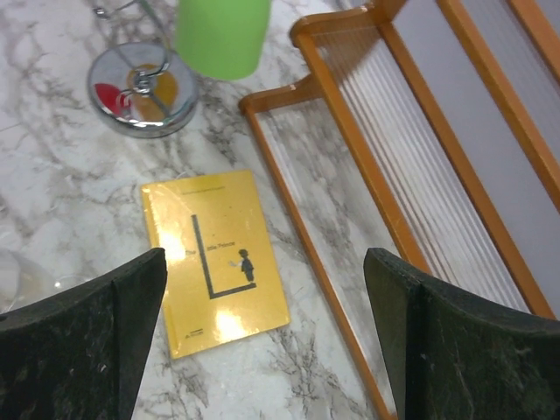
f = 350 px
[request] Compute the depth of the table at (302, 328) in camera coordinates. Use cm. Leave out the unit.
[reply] 45.4
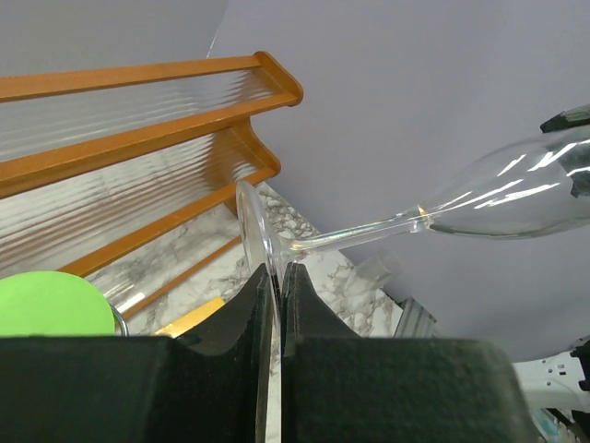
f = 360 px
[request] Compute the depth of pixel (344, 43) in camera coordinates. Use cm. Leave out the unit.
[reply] 69.2
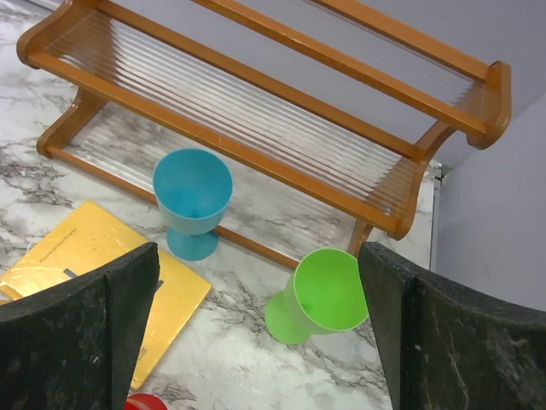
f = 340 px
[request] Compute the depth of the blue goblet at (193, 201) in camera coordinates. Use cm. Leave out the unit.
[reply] 42.2
